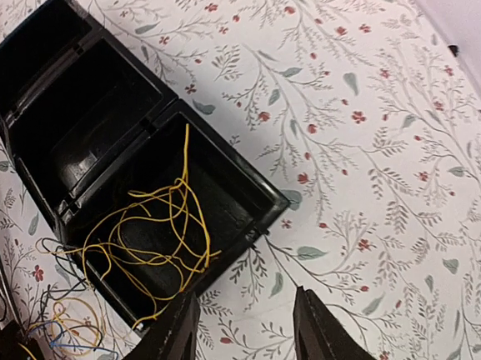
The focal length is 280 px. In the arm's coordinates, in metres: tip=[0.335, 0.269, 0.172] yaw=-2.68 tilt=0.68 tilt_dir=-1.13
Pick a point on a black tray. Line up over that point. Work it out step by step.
Black tray: pixel (92, 127)
Where the gripper would land: (240, 254)
Error right in the image ≈ -0.167 m
Error up in the image ≈ 0.137 m
Image right, in the arm's axes = (cos(yaw), sin(yaw)) = (cos(-2.68), sin(-2.68)) = (-0.895, -0.445)
Image up, in the arm's axes = (-sin(yaw), cos(yaw)) = (0.445, -0.895)
Move = error right * image right + error up * image up = -0.167 * (-0.895, -0.445) + 0.137 * (0.445, -0.895) = (0.210, -0.048) m
New position = tip + move = (0.335, 0.269) + (0.210, -0.048) = (0.545, 0.221) m
Distance to move = sqrt(0.210^2 + (-0.048)^2) = 0.215 m
Lined up already (within 0.02 m)? 0.215 >= 0.02, so no
